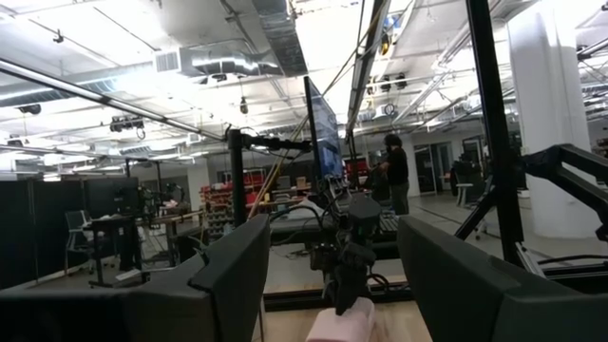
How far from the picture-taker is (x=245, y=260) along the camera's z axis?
76mm

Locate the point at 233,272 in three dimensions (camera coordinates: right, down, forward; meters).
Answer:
(-0.016, 0.022, 0.068)

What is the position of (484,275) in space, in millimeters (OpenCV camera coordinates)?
(37, 21, 63)

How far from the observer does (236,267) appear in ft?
0.228

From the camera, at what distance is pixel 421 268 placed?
8.7 cm

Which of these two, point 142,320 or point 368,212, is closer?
point 142,320

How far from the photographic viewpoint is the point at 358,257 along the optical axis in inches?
20.67

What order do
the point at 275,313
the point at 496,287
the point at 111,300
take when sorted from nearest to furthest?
the point at 111,300
the point at 496,287
the point at 275,313

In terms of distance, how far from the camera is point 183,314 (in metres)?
0.047

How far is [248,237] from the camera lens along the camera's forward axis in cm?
8.4

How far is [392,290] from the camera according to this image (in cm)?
74.5

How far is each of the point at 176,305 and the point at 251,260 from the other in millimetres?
36

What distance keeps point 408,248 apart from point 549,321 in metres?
0.048

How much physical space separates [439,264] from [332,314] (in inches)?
20.50

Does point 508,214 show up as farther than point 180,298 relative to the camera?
Yes

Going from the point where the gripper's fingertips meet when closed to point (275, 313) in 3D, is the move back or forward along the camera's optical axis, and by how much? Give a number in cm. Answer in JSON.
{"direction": "forward", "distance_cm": 65.0}

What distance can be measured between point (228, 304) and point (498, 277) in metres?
0.056

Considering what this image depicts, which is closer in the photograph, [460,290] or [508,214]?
[460,290]

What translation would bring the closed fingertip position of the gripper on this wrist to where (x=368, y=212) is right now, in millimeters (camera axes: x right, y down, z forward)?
(97, 48, 428)

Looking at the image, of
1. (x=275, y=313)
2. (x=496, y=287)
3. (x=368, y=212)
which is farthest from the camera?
(x=275, y=313)

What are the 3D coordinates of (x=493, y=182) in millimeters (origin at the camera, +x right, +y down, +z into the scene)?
(425, 21, 696)

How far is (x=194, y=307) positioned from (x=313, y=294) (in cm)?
81.7

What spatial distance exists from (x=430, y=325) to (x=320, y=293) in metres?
0.771

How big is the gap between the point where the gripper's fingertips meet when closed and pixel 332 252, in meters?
0.522

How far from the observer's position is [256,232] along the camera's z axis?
0.289 feet

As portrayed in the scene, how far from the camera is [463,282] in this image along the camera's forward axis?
0.226 feet

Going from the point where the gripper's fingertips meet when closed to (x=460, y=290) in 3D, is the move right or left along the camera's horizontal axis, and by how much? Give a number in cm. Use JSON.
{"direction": "right", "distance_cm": 2.5}
